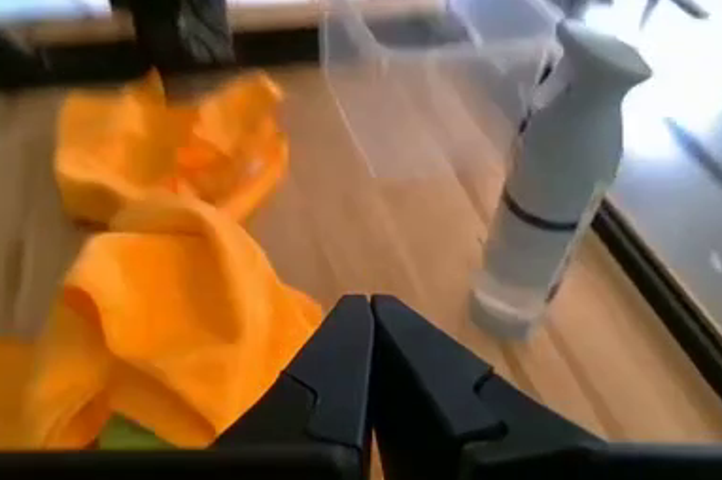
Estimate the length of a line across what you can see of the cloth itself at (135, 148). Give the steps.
Actual size ≈ 21.7 cm
Endpoints: (55, 151), (285, 144)
Apparent size = √((285 - 55)² + (151 - 144)²) = 230 px
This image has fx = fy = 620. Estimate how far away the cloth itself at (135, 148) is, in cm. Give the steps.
Distance from the camera = focal length · actual size / apparent size = 620 · 21.7 / 230 = 58.5 cm
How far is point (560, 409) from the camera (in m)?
0.43
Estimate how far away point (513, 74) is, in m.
0.53
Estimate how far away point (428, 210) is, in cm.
57.3
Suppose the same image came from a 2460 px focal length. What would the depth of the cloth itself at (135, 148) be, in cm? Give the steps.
Distance from the camera = focal length · actual size / apparent size = 2460 · 21.7 / 230 = 232.1 cm
